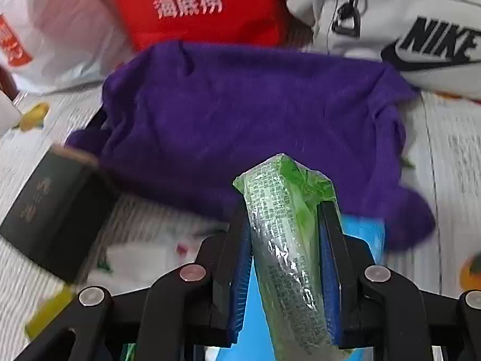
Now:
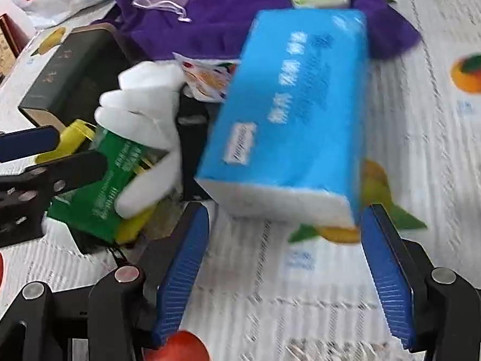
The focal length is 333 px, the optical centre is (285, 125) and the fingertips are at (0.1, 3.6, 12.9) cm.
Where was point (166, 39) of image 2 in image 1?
[156, 185]
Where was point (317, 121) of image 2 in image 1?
out of view
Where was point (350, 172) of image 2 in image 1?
out of view
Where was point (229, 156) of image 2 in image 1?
out of view
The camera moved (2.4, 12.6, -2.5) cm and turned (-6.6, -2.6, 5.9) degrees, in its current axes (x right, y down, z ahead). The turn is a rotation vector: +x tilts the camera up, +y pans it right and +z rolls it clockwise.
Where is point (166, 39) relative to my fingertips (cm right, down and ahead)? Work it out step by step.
Match in image 1: (156, 185)
Lens distortion: too large to triangulate
Depth by eye ≈ 32.4 cm
Right of the camera ≈ -12.4 cm
Down from the camera ≈ -8.9 cm
Offset = (right, down, depth) - fingertips = (-12.4, -8.9, 32.4) - (0.1, 3.6, 12.9) = (-12.5, -12.5, 19.5) cm
Would the fingertips close on that exact spot? no
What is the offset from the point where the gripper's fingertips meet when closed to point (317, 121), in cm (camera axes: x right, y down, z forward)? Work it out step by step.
Match in image 1: out of view, so can't triangulate
Depth by eye ≈ 18.7 cm
Right of the camera = (x - centre x) × depth / focal length = (317 - 285) × 18.7 / 333 = 1.8 cm
Down from the camera = (y - centre y) × depth / focal length = (121 - 125) × 18.7 / 333 = -0.2 cm
Offset = (right, down, depth) - fingertips = (1.8, -0.2, 18.7) - (0.1, 3.6, 12.9) = (1.7, -3.8, 5.8) cm
Would the fingertips close on that exact spot? no
